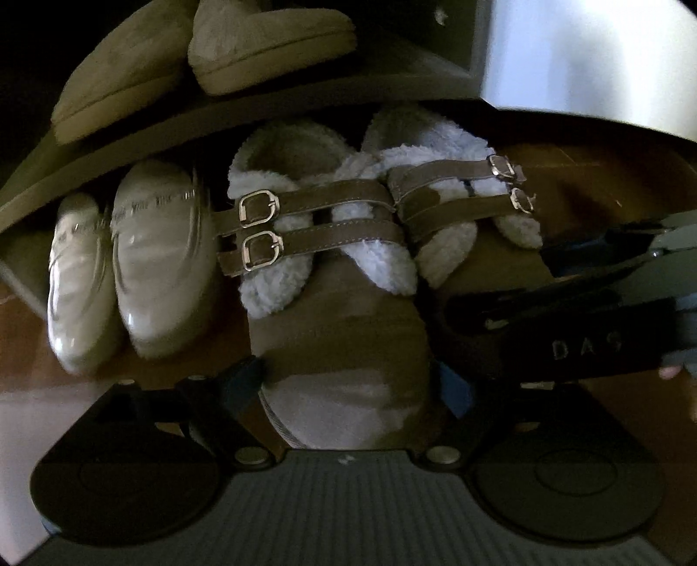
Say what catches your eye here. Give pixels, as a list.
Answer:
- loafers (160,257)

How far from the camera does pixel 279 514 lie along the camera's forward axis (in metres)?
0.044

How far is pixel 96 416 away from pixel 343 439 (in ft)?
0.318

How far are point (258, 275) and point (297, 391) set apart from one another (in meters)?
0.062

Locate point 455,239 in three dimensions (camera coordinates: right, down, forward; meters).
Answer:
(0.058, -0.024, 0.170)

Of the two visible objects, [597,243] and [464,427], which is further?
[597,243]

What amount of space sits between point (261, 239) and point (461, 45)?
0.180 meters

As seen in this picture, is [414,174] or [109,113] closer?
[109,113]

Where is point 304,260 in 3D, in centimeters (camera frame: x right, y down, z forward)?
(-2.4, -1.2, 16.2)

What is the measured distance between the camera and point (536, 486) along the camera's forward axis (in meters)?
0.045

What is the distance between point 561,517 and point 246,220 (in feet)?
0.577

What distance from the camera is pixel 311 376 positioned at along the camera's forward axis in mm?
137

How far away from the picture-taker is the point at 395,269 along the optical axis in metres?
0.157

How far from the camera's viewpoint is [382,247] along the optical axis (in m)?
0.160

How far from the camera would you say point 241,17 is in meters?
0.123

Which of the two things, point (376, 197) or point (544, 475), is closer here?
point (544, 475)

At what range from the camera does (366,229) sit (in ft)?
0.531

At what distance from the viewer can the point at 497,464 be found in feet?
0.178
